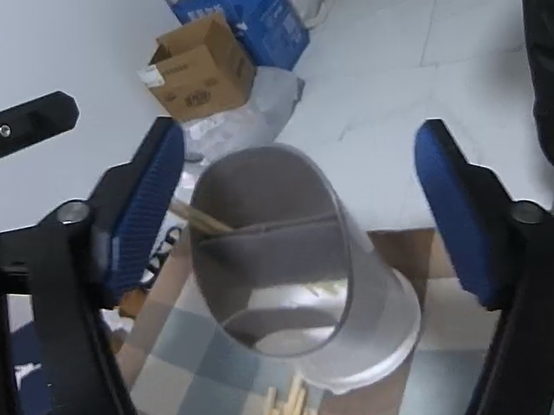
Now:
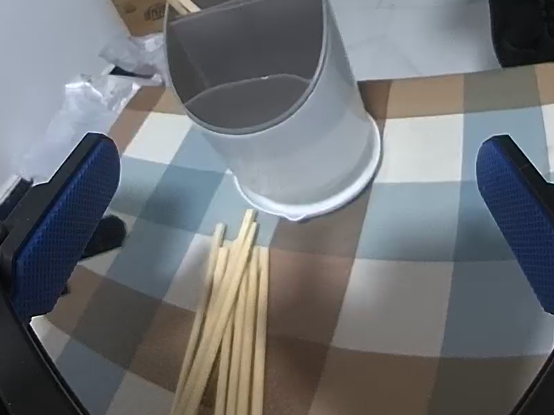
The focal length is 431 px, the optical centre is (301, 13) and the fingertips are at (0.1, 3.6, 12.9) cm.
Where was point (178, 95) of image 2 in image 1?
[212, 317]
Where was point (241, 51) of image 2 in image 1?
[269, 265]
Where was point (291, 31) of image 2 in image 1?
[316, 254]
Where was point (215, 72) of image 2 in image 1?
[246, 282]
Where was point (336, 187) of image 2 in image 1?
[377, 366]
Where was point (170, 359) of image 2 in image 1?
out of view
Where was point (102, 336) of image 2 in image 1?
out of view
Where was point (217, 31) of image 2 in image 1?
[244, 252]
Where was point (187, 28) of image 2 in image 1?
[214, 247]
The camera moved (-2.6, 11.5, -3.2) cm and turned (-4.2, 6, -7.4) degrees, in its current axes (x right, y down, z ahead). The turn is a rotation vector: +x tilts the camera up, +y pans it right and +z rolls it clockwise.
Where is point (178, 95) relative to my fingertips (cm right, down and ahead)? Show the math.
Match in image 1: (212, 317)
Lens distortion: too large to triangulate
Estimated depth ≈ 25.7 cm
Right of the camera ≈ -7.7 cm
Down from the camera ≈ 5.1 cm
From the fingertips = (right, down, depth) - fingertips = (-7.7, 5.1, 25.7) - (0.1, 3.6, 12.9) = (-7.8, 1.5, 12.8) cm
If I closed now, would that point be between the fingertips? no
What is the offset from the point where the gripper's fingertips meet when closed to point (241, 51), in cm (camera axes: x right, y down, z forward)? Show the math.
Match in image 1: (269, 265)
Lens distortion: too large to triangulate
Estimated depth ≈ 28.5 cm
Right of the camera = (x - centre x) × depth / focal length = (241 - 301) × 28.5 / 431 = -4.0 cm
Down from the camera = (y - centre y) × depth / focal length = (51 - 13) × 28.5 / 431 = 2.5 cm
From the fingertips = (right, down, depth) - fingertips = (-4.0, 2.5, 28.5) - (0.1, 3.6, 12.9) = (-4.1, -1.1, 15.6) cm
If I closed now, would that point be between the fingertips? no
